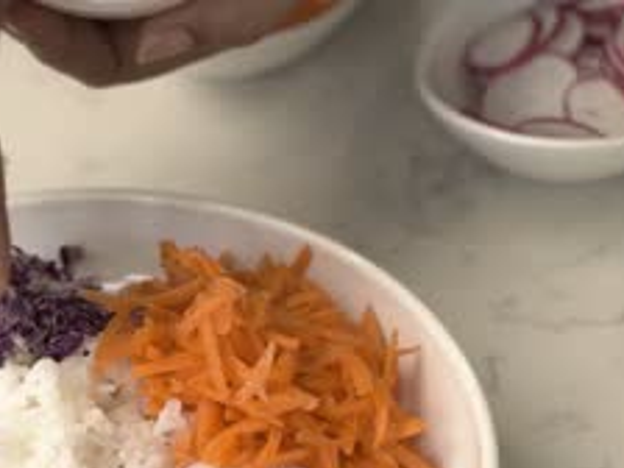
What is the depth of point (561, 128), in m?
0.80
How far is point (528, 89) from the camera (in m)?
0.81
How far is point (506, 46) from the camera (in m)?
0.83
